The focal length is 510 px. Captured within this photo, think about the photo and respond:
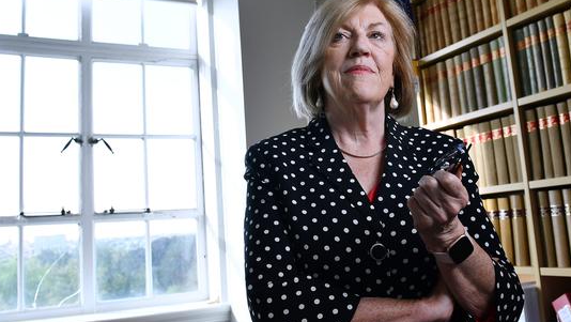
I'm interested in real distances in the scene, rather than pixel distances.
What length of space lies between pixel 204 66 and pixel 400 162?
225cm

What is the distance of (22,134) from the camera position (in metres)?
2.65

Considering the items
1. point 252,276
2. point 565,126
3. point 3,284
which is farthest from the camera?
point 3,284

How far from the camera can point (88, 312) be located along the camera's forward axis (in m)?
2.63

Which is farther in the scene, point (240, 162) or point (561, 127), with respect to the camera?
point (240, 162)

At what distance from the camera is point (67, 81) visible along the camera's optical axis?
2.80 meters

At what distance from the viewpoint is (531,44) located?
1905 mm

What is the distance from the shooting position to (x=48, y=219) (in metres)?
2.62

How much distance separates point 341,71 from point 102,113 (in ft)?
7.04

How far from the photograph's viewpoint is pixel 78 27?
9.39 ft

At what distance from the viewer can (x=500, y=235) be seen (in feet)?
6.68

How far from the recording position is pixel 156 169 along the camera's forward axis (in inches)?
115

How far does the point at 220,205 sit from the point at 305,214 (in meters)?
2.02

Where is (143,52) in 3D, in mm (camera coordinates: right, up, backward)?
(-821, 626, -2978)

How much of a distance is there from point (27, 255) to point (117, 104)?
914 mm

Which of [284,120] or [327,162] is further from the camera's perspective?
[284,120]

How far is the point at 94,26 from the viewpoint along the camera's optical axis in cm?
290

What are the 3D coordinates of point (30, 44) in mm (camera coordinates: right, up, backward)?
(-1343, 614, -2720)

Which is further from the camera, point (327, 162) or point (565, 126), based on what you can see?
point (565, 126)

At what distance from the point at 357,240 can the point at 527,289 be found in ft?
4.24

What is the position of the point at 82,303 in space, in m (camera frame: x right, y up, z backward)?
(-1.04, -0.73, -2.63)

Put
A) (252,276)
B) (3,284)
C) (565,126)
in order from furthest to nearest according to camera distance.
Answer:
(3,284)
(565,126)
(252,276)

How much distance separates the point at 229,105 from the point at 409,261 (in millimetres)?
2004
